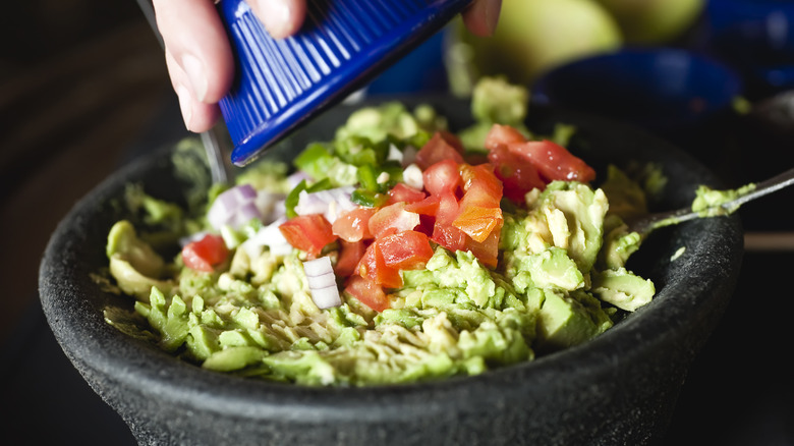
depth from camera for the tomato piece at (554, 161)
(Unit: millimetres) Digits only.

299

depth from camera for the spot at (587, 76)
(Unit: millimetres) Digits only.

421

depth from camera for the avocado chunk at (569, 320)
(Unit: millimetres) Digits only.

255

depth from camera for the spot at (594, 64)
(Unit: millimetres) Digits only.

421

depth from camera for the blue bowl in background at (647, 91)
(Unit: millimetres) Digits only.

425

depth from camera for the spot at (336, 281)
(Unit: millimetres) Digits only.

286

